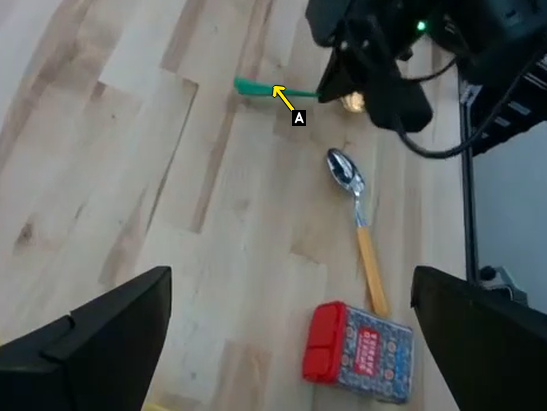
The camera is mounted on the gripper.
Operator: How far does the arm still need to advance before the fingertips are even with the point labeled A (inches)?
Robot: Close to 14 inches.
